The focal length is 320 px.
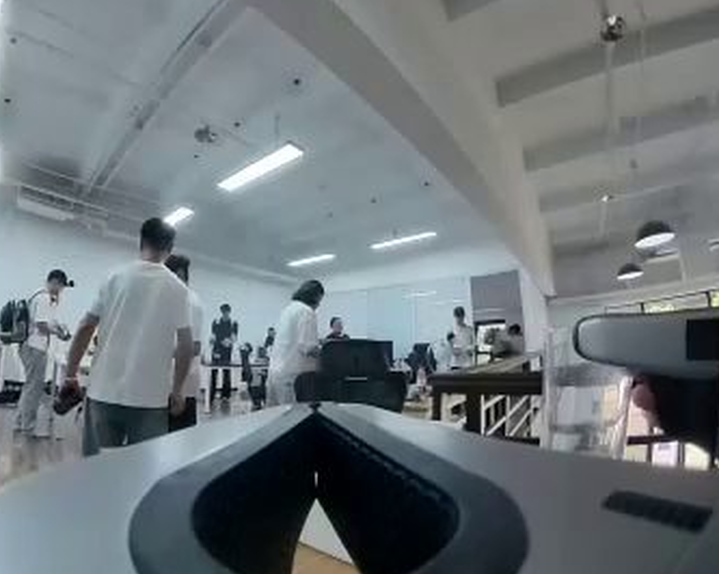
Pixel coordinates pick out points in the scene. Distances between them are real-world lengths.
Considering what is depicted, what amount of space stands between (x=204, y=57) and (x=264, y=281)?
5.101m

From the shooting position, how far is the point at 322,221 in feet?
21.225

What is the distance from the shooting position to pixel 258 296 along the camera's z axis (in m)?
6.628

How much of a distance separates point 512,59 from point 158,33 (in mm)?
3310

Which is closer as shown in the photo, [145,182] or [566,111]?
[566,111]

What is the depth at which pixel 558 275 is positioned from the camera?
5.855 m

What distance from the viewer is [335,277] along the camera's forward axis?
6.499 m

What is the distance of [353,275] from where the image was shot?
20.962ft

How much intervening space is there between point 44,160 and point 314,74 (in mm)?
4124

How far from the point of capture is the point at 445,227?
608.0 centimetres

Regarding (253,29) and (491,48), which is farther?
(491,48)

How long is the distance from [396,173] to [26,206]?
5.839 meters

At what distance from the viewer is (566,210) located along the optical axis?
16.815 feet

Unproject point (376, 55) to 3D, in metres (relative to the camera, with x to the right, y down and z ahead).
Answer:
(0.089, -0.865, 1.047)

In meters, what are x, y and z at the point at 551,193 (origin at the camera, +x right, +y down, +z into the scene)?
(3.264, -1.491, 5.042)

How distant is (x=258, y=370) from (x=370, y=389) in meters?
3.792

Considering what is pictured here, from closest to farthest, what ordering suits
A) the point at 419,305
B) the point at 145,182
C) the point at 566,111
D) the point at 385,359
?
the point at 385,359, the point at 566,111, the point at 145,182, the point at 419,305

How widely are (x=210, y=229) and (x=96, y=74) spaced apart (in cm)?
384.1

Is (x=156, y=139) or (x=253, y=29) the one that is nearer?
(x=253, y=29)

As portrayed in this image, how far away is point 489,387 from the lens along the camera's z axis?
1.188m

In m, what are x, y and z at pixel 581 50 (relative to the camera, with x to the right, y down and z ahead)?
(2.325, -2.254, 2.499)

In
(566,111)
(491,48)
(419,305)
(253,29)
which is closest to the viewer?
(253,29)

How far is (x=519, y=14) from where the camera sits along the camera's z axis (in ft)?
7.093
